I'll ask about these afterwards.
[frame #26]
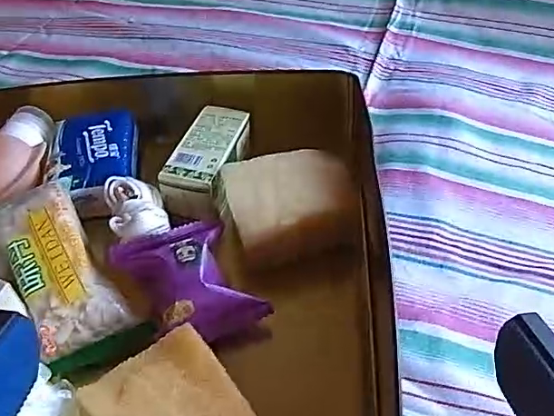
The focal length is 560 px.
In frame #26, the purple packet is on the left.
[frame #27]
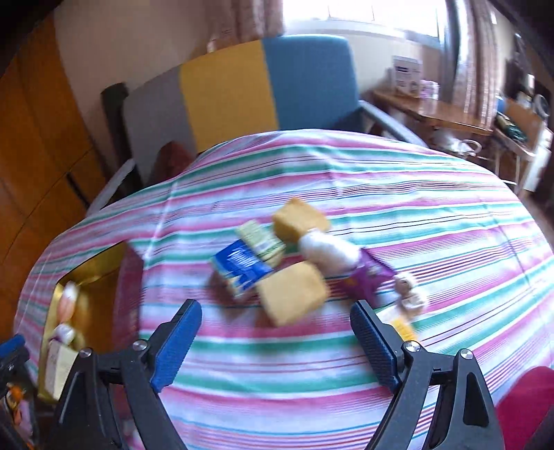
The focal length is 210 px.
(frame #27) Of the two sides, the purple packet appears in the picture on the right.
